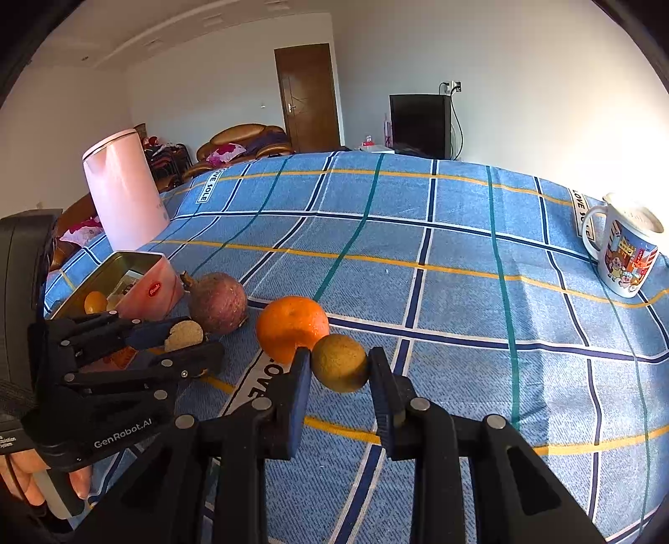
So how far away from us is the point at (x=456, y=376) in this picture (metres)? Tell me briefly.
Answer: Its depth is about 0.14 m.
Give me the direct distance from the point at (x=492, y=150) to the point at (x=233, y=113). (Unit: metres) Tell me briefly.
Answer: Close to 3.79 m.
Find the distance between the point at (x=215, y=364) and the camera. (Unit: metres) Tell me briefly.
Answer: Close to 0.15 m.
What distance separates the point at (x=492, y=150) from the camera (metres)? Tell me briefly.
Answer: 1.06 m or so.
